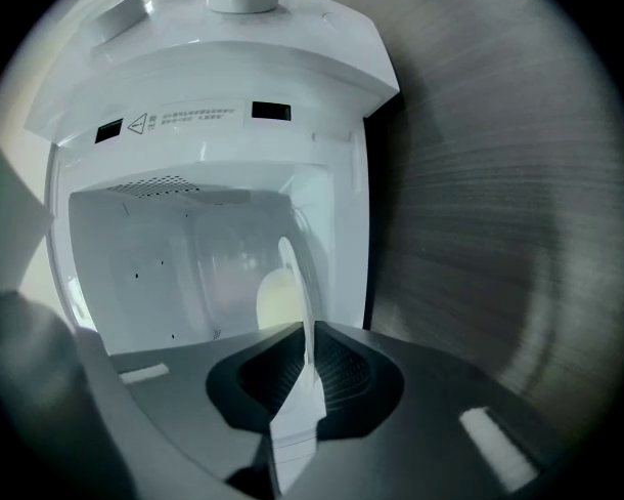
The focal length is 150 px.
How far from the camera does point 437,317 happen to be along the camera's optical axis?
7.5 centimetres

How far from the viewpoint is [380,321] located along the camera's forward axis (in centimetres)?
12.3

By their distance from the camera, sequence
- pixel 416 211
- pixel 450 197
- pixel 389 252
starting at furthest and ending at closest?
1. pixel 389 252
2. pixel 416 211
3. pixel 450 197

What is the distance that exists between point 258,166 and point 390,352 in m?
0.120

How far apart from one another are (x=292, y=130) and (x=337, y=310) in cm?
12.4

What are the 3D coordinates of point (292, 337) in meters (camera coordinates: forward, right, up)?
(0.088, -0.012, -0.054)

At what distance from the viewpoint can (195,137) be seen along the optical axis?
58 mm

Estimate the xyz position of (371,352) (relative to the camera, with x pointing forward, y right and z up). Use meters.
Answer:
(0.061, 0.028, -0.048)

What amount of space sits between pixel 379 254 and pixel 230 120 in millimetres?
136

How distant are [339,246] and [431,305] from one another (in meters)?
0.071

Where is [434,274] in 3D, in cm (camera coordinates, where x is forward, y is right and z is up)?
(7.8, 7.3, -1.5)

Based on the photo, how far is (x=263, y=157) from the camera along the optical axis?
0.074 metres

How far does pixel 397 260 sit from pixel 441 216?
1.72 inches

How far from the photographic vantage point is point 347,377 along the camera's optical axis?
69 mm

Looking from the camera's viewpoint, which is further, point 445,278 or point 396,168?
point 396,168

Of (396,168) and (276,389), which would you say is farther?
(396,168)

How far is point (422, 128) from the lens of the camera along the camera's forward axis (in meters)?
0.067

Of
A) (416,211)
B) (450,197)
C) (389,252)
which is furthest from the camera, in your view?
(389,252)

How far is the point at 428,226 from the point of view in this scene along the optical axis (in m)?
0.079

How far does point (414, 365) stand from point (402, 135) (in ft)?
0.432

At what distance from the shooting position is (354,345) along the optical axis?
0.070 metres

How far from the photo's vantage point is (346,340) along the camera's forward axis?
7.5 centimetres

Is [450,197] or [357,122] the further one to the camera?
[357,122]
